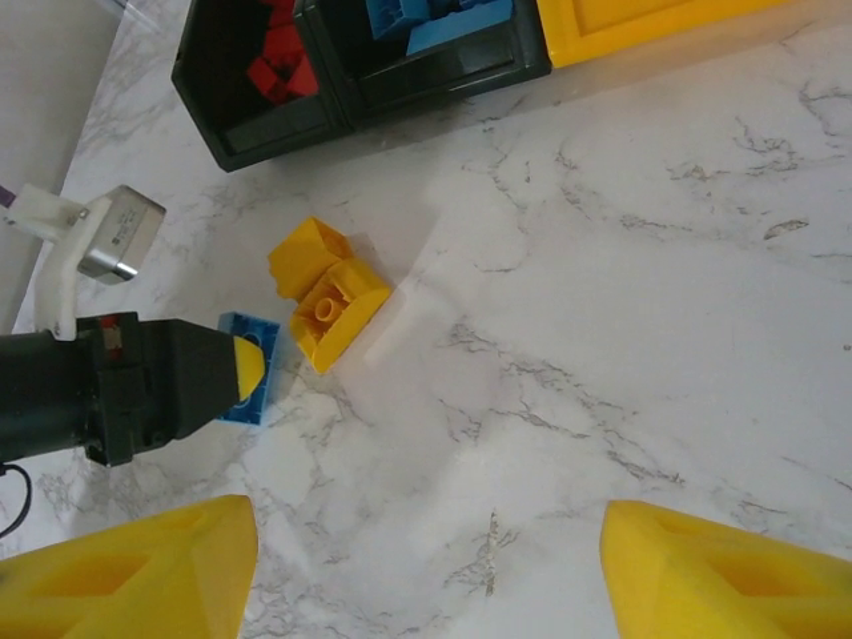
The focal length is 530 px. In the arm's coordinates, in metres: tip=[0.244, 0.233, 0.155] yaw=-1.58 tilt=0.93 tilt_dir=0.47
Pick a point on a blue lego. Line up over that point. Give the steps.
Blue lego: at (261, 332)
Spot straight below the gripper: (618, 524)
Error right in the picture ≈ -0.200 m
Error up in the picture ≈ 0.112 m
Picture right, in the arm's axes = (cos(yaw), sin(yaw)) = (cos(-1.58), sin(-1.58)) = (-0.009, -1.000)
Picture up, in the arm's axes = (-sin(yaw), cos(yaw)) = (1.000, -0.009)
Move = error right × picture right + error up × picture up = -0.200 × (-0.009, -1.000) + 0.112 × (1.000, -0.009) = (0.114, 0.199) m
Goal = tip + move = (0.244, 0.233) + (0.114, 0.199) = (0.358, 0.432) m
Length of the move = √(0.114² + 0.199²) = 0.229 m
Lined up already (within 0.02 m)? 0.229 ≥ 0.02, so no
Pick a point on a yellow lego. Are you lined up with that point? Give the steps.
Yellow lego: at (336, 286)
Spot straight below the gripper: (618, 524)
Error right in the picture ≈ -0.133 m
Error up in the picture ≈ 0.125 m
Picture right, in the arm's axes = (cos(yaw), sin(yaw)) = (cos(-1.58), sin(-1.58)) = (-0.009, -1.000)
Picture up, in the arm's axes = (-sin(yaw), cos(yaw)) = (1.000, -0.009)
Move = error right × picture right + error up × picture up = -0.133 × (-0.009, -1.000) + 0.125 × (1.000, -0.009) = (0.126, 0.132) m
Goal = tip + move = (0.244, 0.233) + (0.126, 0.132) = (0.370, 0.365) m
Length of the move = √(0.126² + 0.132²) = 0.182 m
Lined up (within 0.02 m)? 0.182 ≥ 0.02, so no
